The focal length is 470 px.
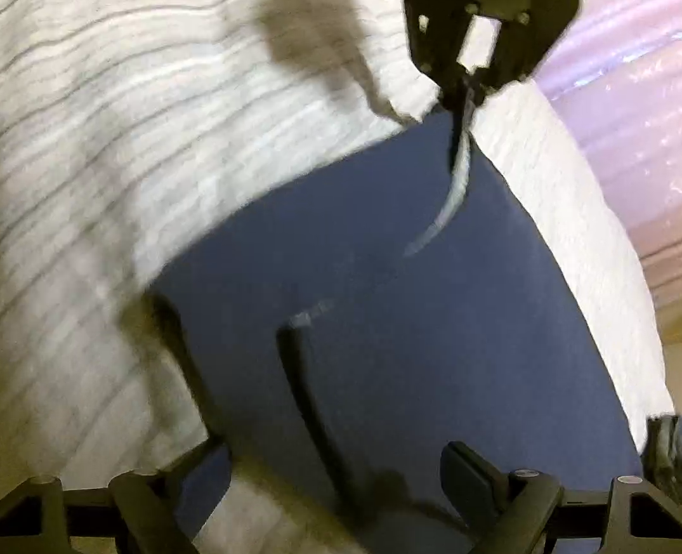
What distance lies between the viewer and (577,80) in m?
1.612

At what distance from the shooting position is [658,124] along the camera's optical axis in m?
1.572

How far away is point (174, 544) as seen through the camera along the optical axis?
2.43 inches

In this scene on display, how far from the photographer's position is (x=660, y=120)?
1561 millimetres

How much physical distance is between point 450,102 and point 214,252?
0.229 meters

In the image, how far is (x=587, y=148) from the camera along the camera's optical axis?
5.759 feet

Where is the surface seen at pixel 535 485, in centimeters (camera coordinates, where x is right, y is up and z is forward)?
(4.1, -4.2, 8.4)

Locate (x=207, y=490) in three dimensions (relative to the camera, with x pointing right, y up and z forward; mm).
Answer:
(-32, -51, 101)

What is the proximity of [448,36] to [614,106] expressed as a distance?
1.798m

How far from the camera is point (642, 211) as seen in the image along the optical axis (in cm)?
180.6

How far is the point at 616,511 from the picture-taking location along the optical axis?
0.066 m

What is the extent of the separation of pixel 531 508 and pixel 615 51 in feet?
6.586

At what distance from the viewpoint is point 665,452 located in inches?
23.92

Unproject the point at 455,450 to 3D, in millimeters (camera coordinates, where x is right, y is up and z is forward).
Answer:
(32, -47, 119)

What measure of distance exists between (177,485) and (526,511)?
71 mm

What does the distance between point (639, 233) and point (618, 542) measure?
89.08 inches

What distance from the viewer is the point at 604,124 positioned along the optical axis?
167.0 centimetres

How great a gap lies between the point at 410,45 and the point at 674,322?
2.403m
